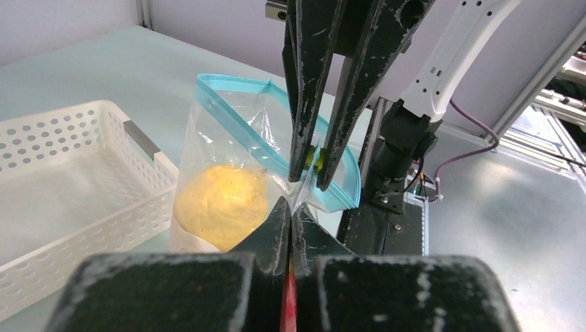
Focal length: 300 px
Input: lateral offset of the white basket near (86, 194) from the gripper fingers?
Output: Left by 282 millimetres
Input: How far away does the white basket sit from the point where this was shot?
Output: 401 millimetres
